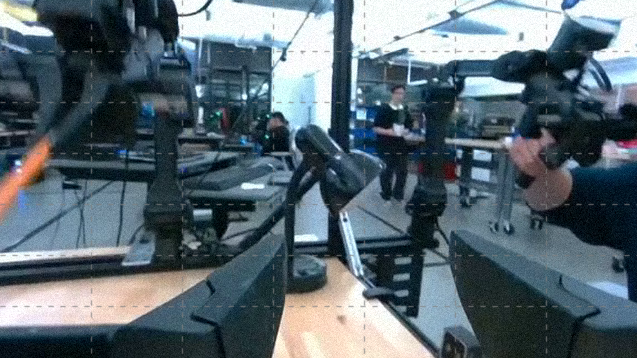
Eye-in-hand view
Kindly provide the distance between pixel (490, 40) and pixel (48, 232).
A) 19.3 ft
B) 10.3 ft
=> A) 19.3 ft
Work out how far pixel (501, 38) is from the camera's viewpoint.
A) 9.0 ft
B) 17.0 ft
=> B) 17.0 ft
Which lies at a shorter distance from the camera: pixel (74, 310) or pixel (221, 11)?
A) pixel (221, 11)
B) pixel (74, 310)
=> B) pixel (74, 310)
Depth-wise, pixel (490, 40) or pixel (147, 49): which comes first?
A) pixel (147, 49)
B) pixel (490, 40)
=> A) pixel (147, 49)
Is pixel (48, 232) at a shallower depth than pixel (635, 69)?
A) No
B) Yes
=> B) Yes
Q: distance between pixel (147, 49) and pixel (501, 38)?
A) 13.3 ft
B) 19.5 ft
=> B) 19.5 ft
